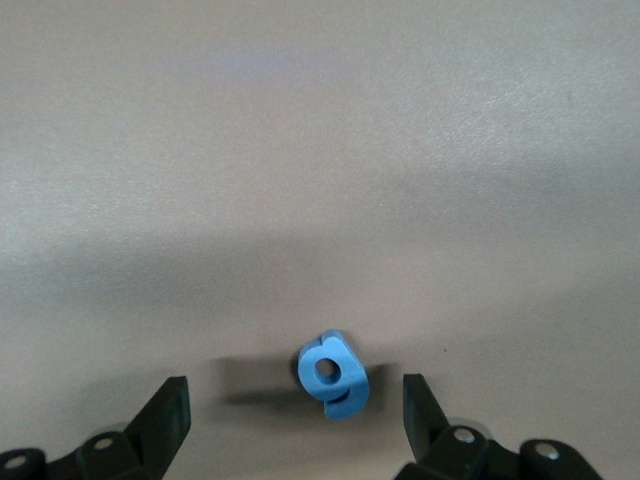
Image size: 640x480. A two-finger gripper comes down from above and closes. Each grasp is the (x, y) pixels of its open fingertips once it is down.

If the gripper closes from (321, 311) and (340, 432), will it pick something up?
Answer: Yes

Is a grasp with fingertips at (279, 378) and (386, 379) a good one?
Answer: Yes

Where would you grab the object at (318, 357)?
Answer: [[288, 403], [381, 342]]

